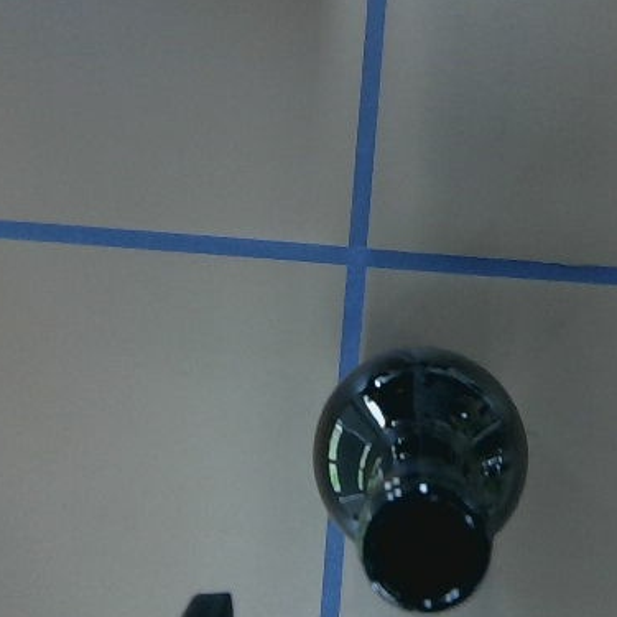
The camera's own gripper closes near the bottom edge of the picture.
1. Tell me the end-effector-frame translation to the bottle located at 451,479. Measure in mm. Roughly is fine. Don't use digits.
Two millimetres to the left, then twenty-five millimetres up, then eight millimetres forward.
